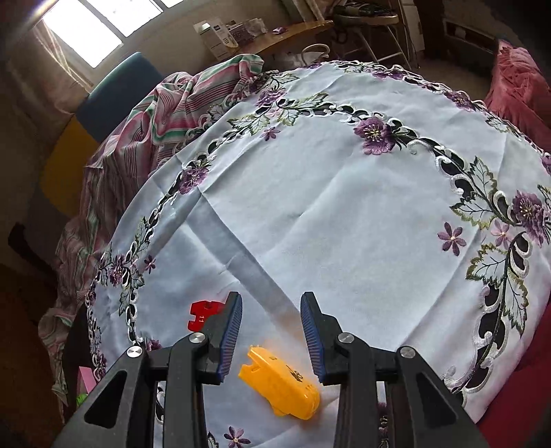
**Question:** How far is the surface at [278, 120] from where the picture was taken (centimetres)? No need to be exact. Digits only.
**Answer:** 29

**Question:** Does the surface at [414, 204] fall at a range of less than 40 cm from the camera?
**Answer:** Yes.

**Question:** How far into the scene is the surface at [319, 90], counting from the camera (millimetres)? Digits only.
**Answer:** 287

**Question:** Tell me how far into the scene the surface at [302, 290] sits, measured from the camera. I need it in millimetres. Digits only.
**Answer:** 174

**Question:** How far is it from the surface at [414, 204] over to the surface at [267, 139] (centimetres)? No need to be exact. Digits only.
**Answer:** 21

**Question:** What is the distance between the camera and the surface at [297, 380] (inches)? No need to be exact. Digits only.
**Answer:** 5

